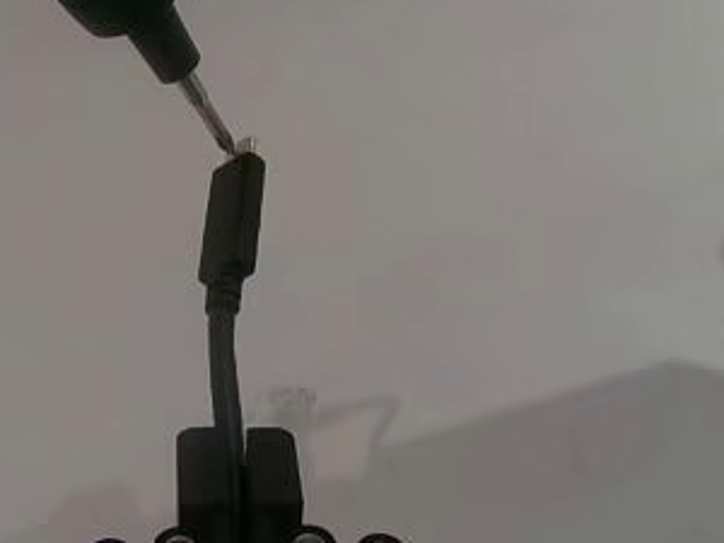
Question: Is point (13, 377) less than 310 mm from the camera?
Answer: no

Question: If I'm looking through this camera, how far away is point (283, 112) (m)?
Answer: Close to 0.465 m.

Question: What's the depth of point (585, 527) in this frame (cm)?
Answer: Maybe 28.6 cm.

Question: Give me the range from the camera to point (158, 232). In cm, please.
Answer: Estimated at 42.9 cm.

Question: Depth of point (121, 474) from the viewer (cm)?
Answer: About 34.1 cm.

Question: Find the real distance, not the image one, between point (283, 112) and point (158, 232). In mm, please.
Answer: About 88 mm.

